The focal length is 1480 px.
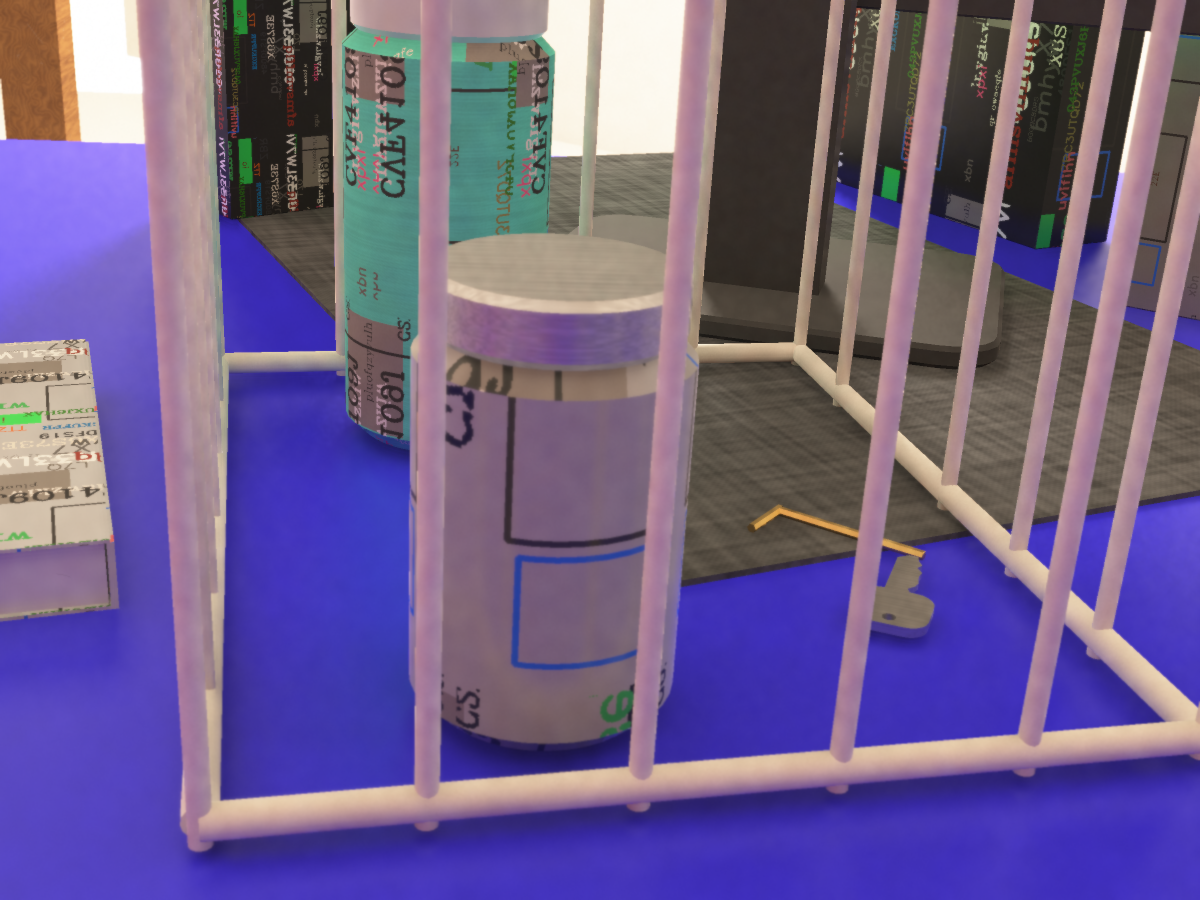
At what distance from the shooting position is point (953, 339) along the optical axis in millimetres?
627

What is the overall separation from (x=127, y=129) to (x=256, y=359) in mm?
4182

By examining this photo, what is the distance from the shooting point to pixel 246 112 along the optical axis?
77.4 centimetres

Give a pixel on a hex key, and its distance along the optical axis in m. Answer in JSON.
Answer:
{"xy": [830, 528], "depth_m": 0.464}

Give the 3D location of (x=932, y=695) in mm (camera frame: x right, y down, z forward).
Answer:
(86, 63, 382)

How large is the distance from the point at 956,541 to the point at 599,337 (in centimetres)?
20.6

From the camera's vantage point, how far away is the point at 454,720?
34.2cm

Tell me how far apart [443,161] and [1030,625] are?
24.0 centimetres

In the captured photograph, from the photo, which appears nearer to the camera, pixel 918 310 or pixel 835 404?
pixel 835 404

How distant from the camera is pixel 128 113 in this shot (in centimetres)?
467.4

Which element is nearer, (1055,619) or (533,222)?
(1055,619)

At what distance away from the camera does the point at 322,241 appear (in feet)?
2.486

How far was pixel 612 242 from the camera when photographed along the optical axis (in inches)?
13.74

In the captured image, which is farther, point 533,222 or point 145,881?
point 533,222

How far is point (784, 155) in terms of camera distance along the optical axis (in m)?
0.660

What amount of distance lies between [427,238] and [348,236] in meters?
0.234

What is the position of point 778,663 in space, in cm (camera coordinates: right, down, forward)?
(4.7, 5.6, 39.2)

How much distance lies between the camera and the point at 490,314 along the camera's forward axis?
0.999ft
